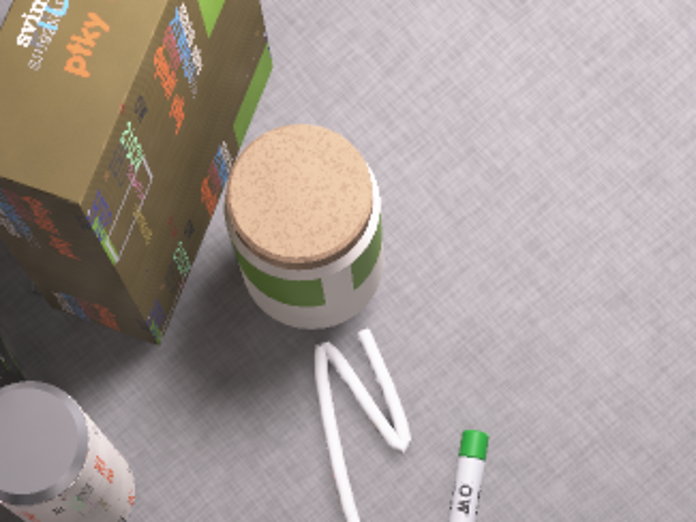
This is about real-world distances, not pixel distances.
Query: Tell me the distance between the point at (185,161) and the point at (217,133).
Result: 0.05m
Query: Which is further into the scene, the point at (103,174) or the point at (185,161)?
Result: The point at (185,161)
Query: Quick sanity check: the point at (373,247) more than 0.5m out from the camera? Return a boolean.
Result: True
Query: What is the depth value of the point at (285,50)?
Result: 0.94m
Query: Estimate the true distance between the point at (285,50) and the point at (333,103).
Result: 0.04m
